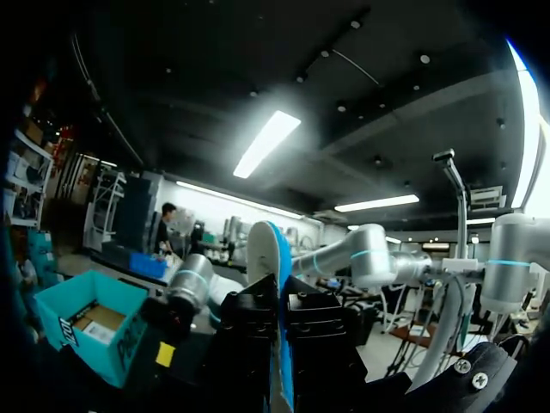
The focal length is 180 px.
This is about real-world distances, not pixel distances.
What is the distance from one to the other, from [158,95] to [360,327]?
449.8 cm

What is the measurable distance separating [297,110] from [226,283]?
2479 mm

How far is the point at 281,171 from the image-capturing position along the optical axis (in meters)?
3.998

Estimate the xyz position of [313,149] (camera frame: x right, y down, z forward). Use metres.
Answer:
(0.561, -1.066, 2.951)

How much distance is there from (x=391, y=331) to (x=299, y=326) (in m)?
1.310

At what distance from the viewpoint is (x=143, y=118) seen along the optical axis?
8.566ft

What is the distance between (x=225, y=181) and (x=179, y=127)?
202.5cm

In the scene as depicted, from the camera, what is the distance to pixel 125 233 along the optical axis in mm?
1280

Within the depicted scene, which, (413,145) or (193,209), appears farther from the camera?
(193,209)

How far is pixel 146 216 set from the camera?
1.387 metres

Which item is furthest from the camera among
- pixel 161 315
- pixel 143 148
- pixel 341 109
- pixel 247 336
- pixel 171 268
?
pixel 143 148

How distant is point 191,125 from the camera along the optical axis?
9.446ft

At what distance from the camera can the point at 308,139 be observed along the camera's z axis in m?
2.856

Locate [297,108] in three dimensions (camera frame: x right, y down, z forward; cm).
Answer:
(24.3, -143.9, 225.1)

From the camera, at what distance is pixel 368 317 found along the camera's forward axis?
1.767 meters

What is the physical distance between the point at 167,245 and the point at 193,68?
239.0 centimetres

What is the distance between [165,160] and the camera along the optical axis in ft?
13.910

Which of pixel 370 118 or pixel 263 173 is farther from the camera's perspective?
pixel 263 173

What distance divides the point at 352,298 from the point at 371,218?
3733mm

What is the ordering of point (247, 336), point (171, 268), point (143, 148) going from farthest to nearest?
1. point (143, 148)
2. point (171, 268)
3. point (247, 336)

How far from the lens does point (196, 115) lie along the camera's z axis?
262.5 centimetres

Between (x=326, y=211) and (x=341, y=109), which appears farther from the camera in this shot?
(x=326, y=211)

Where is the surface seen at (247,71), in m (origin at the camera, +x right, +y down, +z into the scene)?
(-0.415, -1.736, 1.740)
